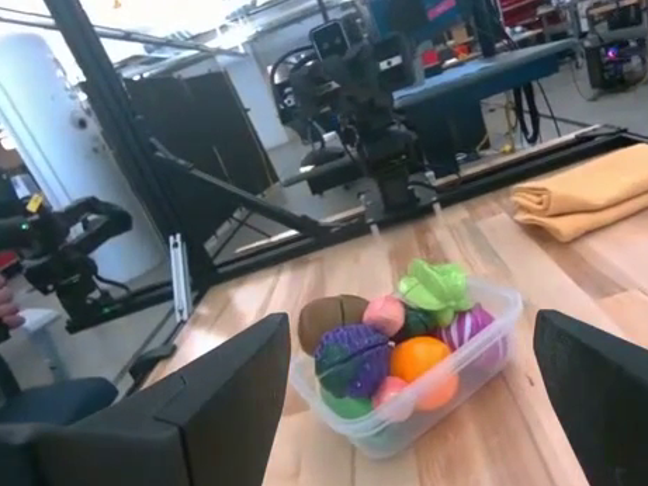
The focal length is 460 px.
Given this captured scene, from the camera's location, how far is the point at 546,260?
0.470 meters

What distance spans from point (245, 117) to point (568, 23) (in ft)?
11.631

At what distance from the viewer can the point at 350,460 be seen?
0.327m

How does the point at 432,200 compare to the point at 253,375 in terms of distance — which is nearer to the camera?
the point at 253,375

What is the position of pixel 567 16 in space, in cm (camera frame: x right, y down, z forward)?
(257.5, -241.0, 461.2)

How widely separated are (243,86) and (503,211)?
4207 millimetres

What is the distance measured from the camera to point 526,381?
326 mm

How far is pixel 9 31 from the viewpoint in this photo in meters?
3.569

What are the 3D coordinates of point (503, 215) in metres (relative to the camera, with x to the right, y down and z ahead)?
(0.252, -0.038, 0.617)

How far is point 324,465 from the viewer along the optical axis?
0.334 metres

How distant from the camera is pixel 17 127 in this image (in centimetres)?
358.5

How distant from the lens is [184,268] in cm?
76.5

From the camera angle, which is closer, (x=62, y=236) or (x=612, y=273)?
(x=612, y=273)

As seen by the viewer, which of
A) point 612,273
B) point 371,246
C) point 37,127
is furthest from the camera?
point 37,127

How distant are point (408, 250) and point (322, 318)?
30.9 cm

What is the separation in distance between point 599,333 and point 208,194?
0.755m

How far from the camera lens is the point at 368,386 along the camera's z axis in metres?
0.297

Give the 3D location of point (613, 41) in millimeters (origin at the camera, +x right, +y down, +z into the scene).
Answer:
(2927, -2046, 4350)

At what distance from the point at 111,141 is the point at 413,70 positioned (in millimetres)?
484

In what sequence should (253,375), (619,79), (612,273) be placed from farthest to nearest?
1. (619,79)
2. (612,273)
3. (253,375)

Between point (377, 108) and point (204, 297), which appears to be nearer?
point (377, 108)

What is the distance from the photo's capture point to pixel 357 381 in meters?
0.296

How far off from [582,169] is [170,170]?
0.623m
